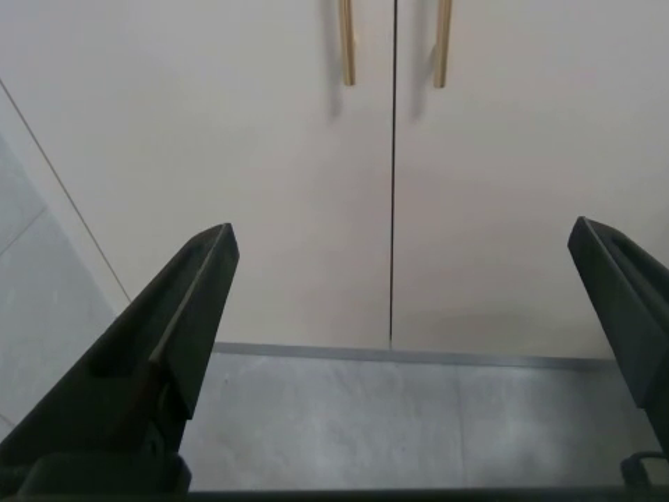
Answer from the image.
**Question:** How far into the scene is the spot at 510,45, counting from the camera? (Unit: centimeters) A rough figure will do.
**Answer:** Roughly 40 cm.

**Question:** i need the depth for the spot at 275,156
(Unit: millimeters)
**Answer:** The spot at 275,156 sits about 520 mm away.

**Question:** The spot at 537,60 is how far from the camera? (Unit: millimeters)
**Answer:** About 411 mm.

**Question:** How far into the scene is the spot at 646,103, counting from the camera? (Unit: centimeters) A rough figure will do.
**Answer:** Roughly 42 cm from the viewpoint.

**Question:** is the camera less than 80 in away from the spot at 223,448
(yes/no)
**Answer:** yes

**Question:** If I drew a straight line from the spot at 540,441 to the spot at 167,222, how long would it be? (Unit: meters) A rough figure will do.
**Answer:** Somewhere around 0.70 m.

